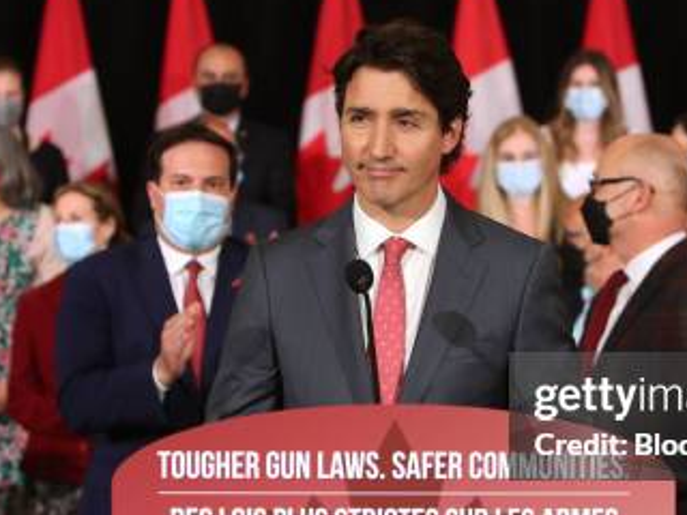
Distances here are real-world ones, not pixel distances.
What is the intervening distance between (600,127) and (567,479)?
4.53m

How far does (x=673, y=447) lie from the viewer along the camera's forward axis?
12.0ft

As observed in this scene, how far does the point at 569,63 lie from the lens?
25.2 ft

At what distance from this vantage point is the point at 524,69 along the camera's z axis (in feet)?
30.1

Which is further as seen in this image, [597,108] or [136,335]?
[597,108]

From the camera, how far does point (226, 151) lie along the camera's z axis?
16.6 feet

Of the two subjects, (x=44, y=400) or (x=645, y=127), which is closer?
(x=44, y=400)

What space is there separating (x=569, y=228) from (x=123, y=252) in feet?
7.61

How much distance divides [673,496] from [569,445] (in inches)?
6.6

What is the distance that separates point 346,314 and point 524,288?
30 cm

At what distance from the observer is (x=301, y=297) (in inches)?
141

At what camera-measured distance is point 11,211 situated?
7.35 meters

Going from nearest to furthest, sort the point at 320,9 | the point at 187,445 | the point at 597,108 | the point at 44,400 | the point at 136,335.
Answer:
the point at 187,445 → the point at 136,335 → the point at 44,400 → the point at 597,108 → the point at 320,9

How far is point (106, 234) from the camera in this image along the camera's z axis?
6.76 metres

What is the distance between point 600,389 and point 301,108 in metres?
5.70

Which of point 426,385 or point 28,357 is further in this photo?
point 28,357

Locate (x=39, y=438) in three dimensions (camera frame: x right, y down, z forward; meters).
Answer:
(-0.87, 0.52, 6.38)

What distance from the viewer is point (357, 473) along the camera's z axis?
3.12m

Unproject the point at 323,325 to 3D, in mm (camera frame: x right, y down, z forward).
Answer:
(-33, 108, 3544)

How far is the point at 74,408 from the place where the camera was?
4.81 meters

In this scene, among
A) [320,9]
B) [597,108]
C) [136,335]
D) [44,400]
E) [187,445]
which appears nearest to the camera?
[187,445]

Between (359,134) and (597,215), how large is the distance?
168 cm

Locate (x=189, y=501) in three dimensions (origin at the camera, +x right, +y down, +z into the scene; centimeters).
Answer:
(-22, 35, 315)
